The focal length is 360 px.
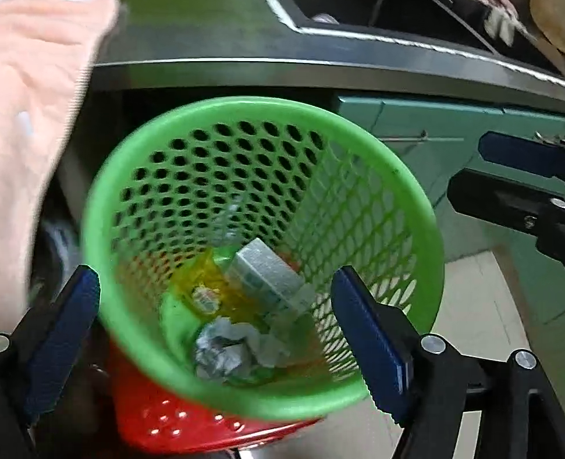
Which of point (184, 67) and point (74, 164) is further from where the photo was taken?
point (74, 164)

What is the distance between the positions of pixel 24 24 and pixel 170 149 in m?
0.212

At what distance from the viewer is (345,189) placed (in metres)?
0.361

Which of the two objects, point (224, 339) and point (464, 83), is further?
point (464, 83)

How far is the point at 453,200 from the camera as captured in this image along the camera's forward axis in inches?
5.52

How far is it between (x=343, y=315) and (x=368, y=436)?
93.8 cm

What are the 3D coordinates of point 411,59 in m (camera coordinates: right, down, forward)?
(0.170, -0.201, 0.391)

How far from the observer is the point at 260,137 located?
0.343m

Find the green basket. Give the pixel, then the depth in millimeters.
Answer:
[265,259], 437 millimeters

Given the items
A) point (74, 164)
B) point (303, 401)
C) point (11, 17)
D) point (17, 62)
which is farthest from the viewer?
point (74, 164)

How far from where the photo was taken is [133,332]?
7.37 inches

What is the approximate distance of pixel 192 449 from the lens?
367 millimetres

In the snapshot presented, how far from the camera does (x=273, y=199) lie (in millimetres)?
419

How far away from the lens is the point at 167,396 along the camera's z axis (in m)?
0.388

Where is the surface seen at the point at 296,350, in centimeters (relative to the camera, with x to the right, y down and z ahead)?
(2.1, 14.4, 41.3)

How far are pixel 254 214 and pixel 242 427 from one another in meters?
0.270

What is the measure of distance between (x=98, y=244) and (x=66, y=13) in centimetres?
26.0

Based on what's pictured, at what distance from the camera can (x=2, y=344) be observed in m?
0.063
